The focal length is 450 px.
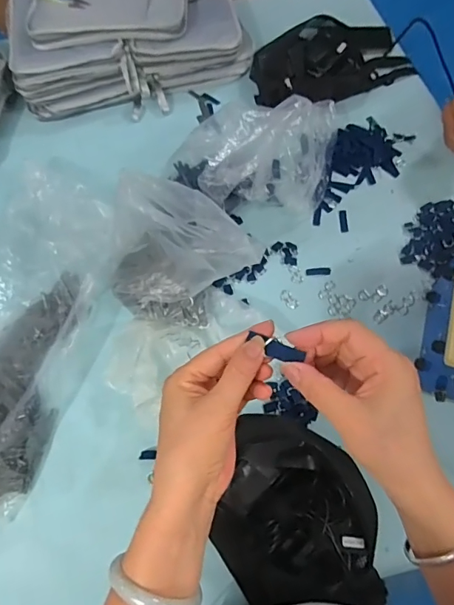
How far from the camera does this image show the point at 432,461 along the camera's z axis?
0.30 m

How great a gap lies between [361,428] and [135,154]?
30.90 inches

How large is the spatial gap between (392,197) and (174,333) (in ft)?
1.52

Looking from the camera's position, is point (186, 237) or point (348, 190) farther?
point (348, 190)

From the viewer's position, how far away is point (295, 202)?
2.521 ft

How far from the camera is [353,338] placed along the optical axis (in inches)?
12.23

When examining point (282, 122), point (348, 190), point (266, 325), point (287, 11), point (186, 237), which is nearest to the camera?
point (266, 325)

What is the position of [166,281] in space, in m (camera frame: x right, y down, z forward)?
(-0.087, -0.031, 0.646)

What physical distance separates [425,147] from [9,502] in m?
0.89

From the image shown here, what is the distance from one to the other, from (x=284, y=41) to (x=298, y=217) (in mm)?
350

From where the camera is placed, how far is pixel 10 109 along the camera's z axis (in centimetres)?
89.0

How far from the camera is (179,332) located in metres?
0.67

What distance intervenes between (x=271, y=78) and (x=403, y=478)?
2.590ft

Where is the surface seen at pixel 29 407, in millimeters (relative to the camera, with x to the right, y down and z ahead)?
(-271, 144, 612)

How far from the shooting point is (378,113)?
0.87 meters

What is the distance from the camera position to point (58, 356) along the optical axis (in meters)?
0.67

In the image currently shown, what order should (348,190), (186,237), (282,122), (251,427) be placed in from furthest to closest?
(348,190)
(282,122)
(251,427)
(186,237)

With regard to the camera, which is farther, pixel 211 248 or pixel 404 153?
pixel 404 153

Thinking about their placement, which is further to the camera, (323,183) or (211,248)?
(323,183)

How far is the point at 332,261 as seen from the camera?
0.76m

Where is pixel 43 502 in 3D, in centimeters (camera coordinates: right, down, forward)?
(-24.9, 27.2, 60.6)

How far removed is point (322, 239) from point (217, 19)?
0.52m

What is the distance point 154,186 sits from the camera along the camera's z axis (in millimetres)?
614
